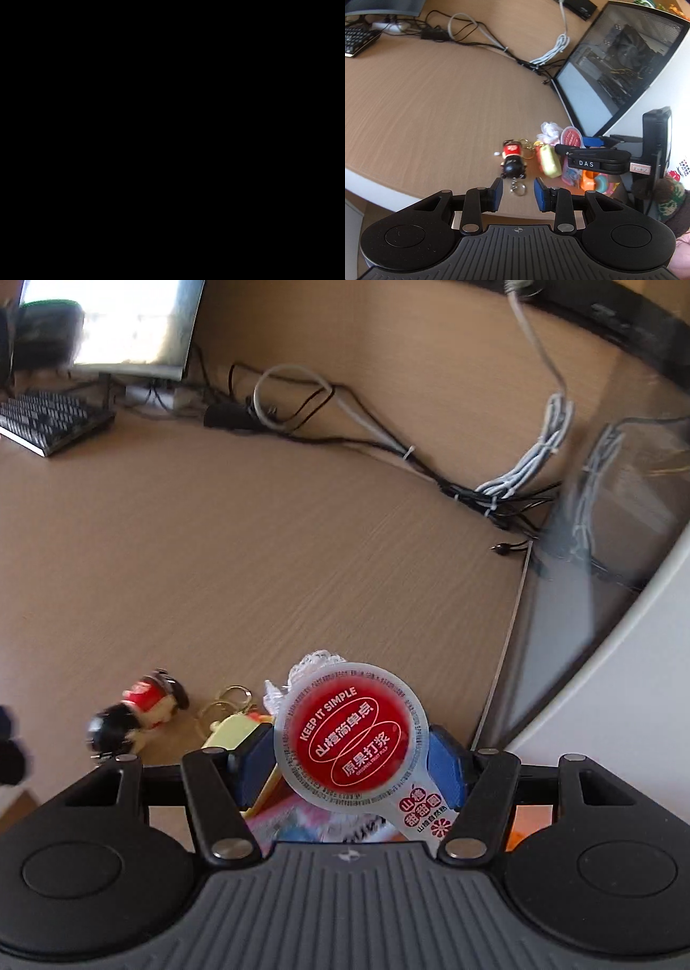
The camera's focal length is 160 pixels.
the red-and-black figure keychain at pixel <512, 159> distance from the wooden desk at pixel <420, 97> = 202 millimetres
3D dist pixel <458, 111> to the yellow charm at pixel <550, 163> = 183 millimetres
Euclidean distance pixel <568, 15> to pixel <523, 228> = 645 millimetres
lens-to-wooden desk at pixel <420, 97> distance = 258 millimetres
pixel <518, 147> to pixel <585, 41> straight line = 451 millimetres
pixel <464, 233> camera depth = 60 millimetres
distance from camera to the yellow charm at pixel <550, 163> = 264 millimetres
